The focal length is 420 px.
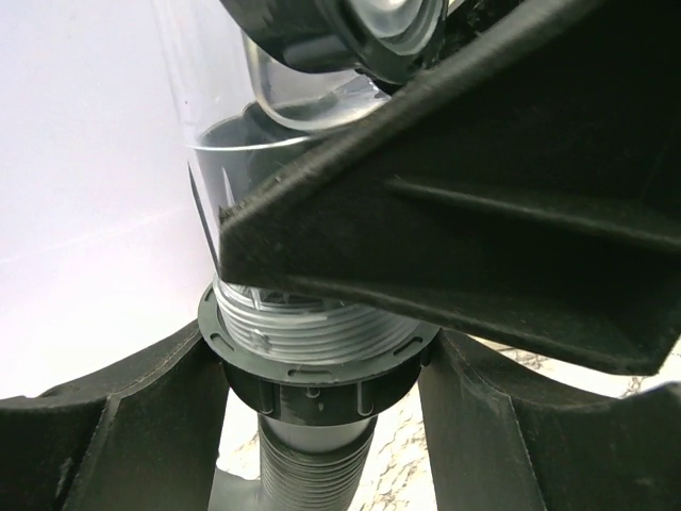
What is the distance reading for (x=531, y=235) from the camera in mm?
69

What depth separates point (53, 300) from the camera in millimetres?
586

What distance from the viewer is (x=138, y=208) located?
24.07 inches

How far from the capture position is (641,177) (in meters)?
0.064

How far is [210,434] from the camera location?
0.372ft

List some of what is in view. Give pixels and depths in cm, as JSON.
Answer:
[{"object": "ribbed hose", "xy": [313, 473], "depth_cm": 12.3}]

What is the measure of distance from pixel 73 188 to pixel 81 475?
608 millimetres

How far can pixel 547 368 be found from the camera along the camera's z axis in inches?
23.32

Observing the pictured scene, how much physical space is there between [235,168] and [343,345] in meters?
0.045

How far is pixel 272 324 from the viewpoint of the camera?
95mm

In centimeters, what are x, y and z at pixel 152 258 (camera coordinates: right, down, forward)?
(-29.7, -0.4, 64.7)

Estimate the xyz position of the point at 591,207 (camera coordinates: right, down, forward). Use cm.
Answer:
(3.9, -0.8, 6.5)

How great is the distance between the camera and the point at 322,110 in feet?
0.254

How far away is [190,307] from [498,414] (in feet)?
2.321

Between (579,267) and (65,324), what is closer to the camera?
(579,267)

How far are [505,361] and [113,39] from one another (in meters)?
0.627

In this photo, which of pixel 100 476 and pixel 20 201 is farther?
pixel 20 201

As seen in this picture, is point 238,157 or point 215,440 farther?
point 215,440
